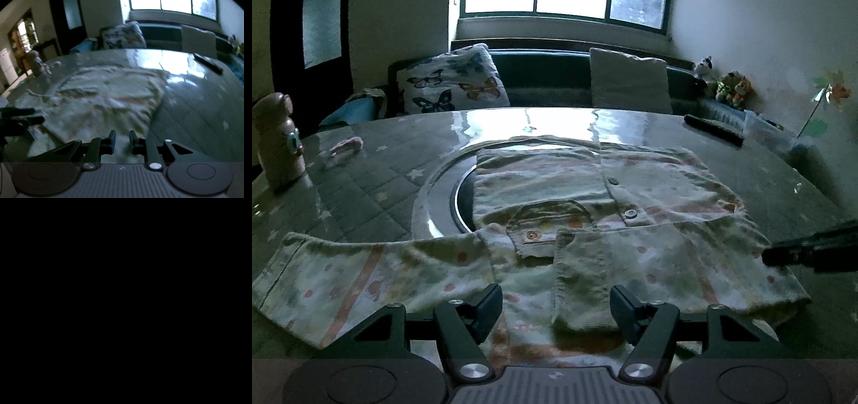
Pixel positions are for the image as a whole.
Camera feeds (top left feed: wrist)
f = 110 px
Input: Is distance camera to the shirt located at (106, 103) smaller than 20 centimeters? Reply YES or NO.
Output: NO
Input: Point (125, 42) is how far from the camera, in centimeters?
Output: 143.7 centimeters
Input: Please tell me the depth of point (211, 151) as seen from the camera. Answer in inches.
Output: 5.6 inches
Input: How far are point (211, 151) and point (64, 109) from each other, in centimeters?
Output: 32.3 centimeters
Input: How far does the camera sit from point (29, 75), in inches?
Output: 21.9 inches
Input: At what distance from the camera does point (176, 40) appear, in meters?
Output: 1.411 meters
